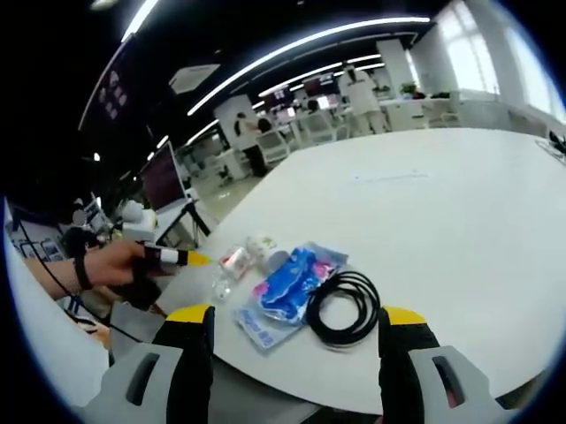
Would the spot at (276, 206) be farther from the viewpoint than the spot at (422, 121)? no
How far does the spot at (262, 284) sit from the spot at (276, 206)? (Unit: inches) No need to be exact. approx. 14 inches
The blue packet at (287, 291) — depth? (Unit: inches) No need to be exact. approx. 11 inches
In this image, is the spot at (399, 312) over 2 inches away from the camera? yes
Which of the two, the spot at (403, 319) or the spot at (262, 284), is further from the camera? the spot at (262, 284)
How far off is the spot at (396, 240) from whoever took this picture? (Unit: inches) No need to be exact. approx. 13 inches
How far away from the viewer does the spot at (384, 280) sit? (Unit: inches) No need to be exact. approx. 11 inches
